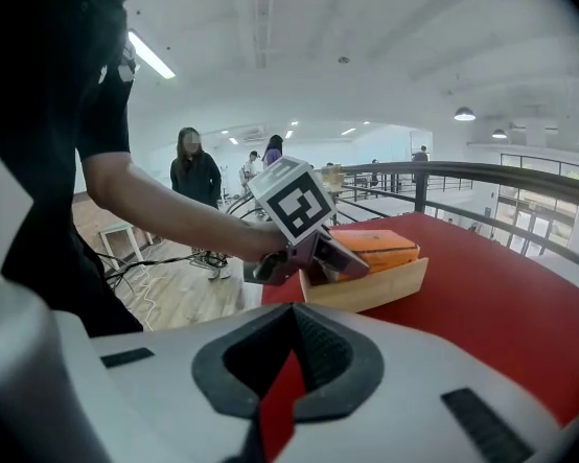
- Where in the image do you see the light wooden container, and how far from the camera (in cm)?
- (373, 288), 23.5 centimetres
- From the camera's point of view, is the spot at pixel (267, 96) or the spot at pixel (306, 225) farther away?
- The spot at pixel (267, 96), it's more distant.
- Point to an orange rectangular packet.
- (379, 244)
